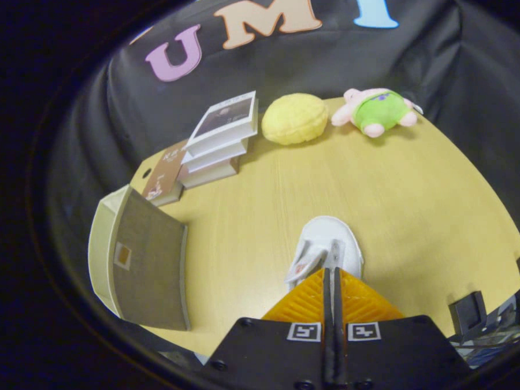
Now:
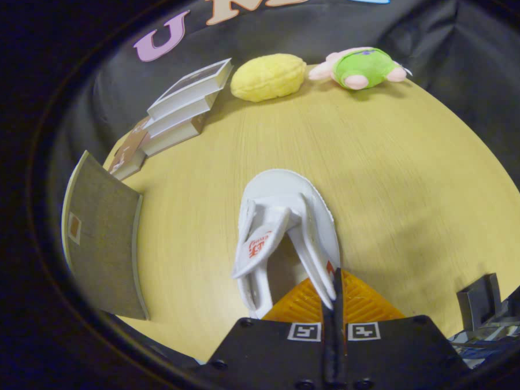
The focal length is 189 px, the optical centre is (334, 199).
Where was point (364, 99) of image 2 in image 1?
[381, 143]
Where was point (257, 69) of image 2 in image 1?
[286, 115]
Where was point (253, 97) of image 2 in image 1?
[284, 141]
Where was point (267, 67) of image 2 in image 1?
[295, 114]
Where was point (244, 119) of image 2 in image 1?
[277, 162]
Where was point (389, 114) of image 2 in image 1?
[401, 157]
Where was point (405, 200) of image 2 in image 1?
[411, 236]
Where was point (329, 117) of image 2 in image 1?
[351, 163]
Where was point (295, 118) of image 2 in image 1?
[323, 163]
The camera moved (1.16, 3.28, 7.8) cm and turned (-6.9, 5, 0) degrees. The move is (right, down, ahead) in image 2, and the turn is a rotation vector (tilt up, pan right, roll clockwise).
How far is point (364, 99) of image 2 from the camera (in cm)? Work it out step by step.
Same point in image 1: (381, 143)
Lens distortion: too large to triangulate
Estimated depth ~ 34.6 cm
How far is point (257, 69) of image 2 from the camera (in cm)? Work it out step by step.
Same point in image 1: (286, 115)
Lens distortion: too large to triangulate
Estimated depth ~ 26.5 cm
